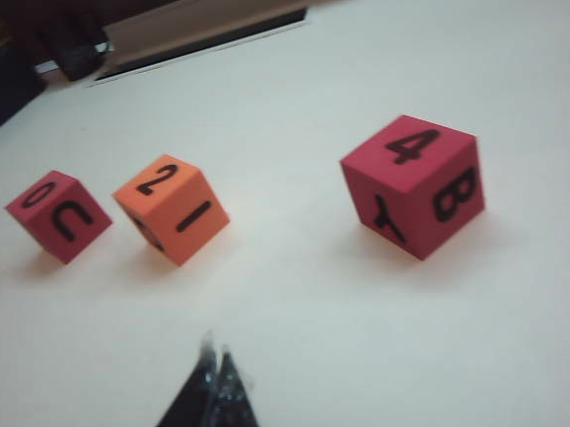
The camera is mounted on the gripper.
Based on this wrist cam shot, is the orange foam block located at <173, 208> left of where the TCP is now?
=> Yes
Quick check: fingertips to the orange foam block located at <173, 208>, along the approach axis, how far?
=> Roughly 18.5 centimetres
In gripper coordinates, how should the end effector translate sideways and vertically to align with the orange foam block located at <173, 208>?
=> 5.3 centimetres left and 8.6 centimetres down
